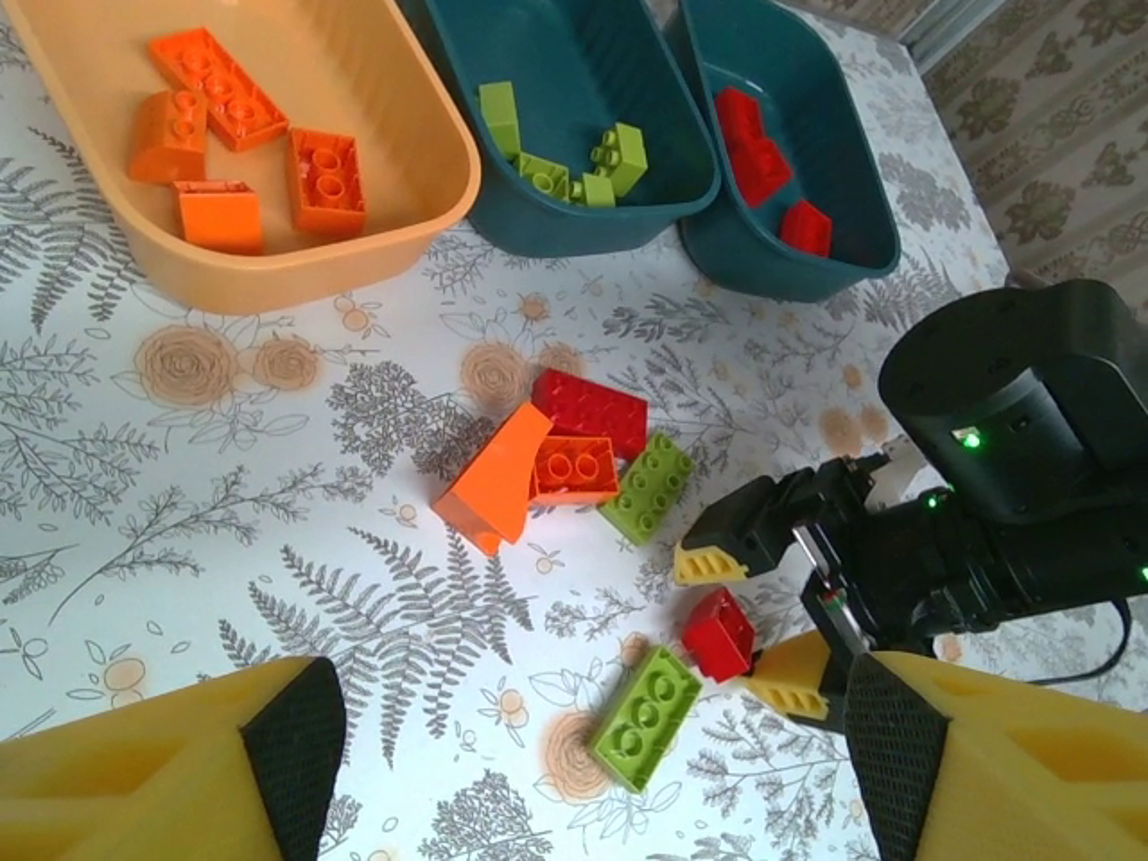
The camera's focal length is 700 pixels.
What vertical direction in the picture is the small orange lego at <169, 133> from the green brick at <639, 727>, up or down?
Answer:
up
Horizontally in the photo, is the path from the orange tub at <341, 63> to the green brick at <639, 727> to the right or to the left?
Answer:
right
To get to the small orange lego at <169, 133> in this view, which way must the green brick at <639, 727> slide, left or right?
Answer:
left
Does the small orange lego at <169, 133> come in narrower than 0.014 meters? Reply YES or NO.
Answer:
NO
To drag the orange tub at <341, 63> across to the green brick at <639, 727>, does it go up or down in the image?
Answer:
down
